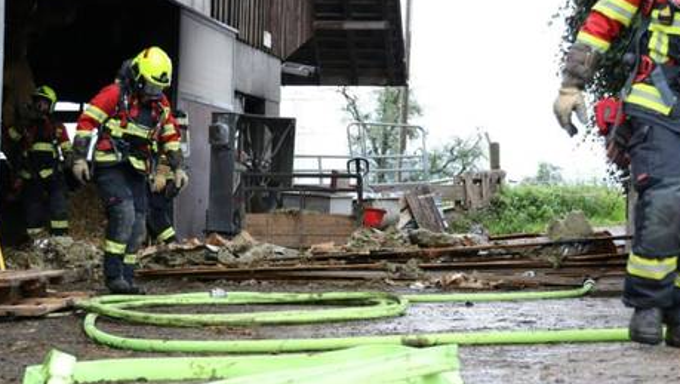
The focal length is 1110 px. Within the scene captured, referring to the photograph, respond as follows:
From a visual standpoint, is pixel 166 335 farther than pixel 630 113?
Yes

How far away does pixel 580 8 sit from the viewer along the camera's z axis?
29.6 feet

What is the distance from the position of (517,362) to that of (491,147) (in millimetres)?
24585

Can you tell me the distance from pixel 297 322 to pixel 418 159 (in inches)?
794

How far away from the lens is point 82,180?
26.7ft

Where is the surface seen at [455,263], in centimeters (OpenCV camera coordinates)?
(109, 67, 1046)

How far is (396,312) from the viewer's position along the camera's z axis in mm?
6703

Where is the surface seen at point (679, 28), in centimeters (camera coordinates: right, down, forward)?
(151, -73, 487)

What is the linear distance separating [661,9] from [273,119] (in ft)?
40.5

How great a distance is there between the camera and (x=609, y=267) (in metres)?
9.81

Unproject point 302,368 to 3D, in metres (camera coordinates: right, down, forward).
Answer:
(-0.12, 0.56, 3.55)

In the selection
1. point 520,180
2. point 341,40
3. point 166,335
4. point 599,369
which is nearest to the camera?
point 599,369

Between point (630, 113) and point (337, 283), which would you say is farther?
point (337, 283)

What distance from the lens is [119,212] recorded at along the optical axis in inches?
319

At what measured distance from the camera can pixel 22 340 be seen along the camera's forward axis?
5.68m

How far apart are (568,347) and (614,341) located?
21 centimetres

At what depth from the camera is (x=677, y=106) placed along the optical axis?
15.7 ft

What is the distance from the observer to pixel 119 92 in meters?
8.24

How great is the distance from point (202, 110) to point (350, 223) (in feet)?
9.31

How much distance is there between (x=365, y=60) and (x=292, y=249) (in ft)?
40.1

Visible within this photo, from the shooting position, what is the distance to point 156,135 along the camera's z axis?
8.37 m

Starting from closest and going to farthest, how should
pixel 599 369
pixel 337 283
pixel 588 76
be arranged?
pixel 599 369 < pixel 588 76 < pixel 337 283

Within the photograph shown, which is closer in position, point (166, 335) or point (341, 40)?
point (166, 335)
